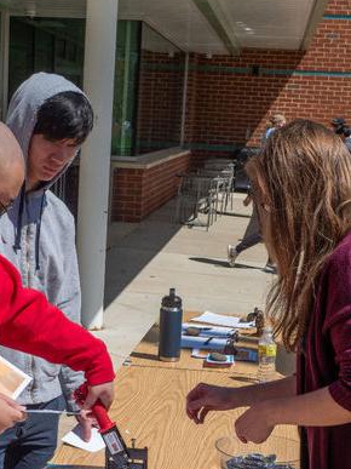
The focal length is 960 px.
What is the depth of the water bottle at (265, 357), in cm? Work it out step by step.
Endpoints: (267, 324), (266, 381)
Real span ≈ 23.6 cm
Span in the image = √((267 − 266)² + (381 − 324)²) = 57 px
Distance = focal length × real span ÷ span in the image = 960 × 23.6 ÷ 57 = 397.5 cm
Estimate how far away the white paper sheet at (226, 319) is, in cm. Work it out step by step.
Endpoints: (192, 317), (255, 325)
Real span ≈ 31.4 cm
Span in the image = √((255 − 192)² + (325 − 317)²) = 64 px
Distance = focal length × real span ÷ span in the image = 960 × 31.4 ÷ 64 = 471.0 cm
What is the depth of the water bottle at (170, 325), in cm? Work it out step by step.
Endpoints: (171, 288), (169, 361)
Real span ≈ 31.4 cm
Span in the image = √((171 − 169)² + (361 − 288)²) = 73 px
Distance = focal length × real span ÷ span in the image = 960 × 31.4 ÷ 73 = 412.9 cm
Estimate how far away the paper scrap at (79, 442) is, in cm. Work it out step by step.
Endpoints: (61, 439), (103, 441)
Real span ≈ 13.5 cm
Span in the image = √((103 − 61)² + (441 − 439)²) = 42 px
Distance = focal length × real span ÷ span in the image = 960 × 13.5 ÷ 42 = 308.6 cm
